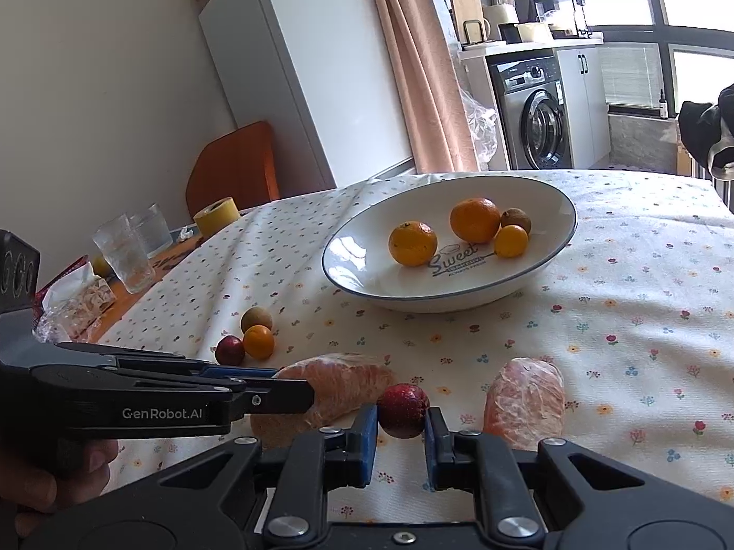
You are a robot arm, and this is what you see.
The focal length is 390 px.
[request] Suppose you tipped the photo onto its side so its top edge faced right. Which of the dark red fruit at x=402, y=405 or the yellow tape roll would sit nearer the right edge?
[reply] the yellow tape roll
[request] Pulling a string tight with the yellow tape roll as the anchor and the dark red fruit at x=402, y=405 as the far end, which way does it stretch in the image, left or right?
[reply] right
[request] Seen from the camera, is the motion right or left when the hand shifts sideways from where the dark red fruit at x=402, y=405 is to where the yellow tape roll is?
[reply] left
